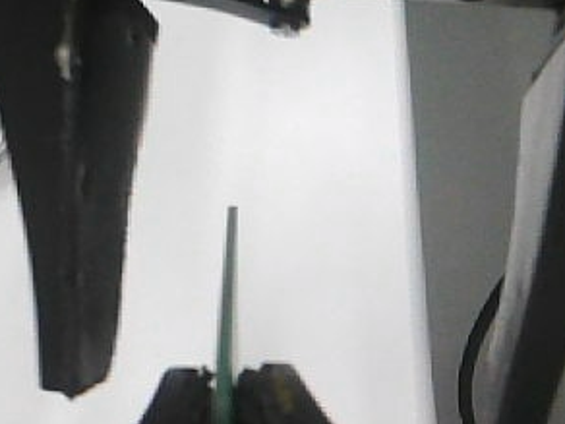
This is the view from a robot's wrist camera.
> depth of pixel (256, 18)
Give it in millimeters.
194 millimeters.
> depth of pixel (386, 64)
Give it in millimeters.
481 millimeters.
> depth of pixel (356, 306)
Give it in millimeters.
378 millimeters.
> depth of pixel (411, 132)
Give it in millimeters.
450 millimeters.
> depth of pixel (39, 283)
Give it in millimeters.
158 millimeters.
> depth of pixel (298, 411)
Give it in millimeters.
111 millimeters.
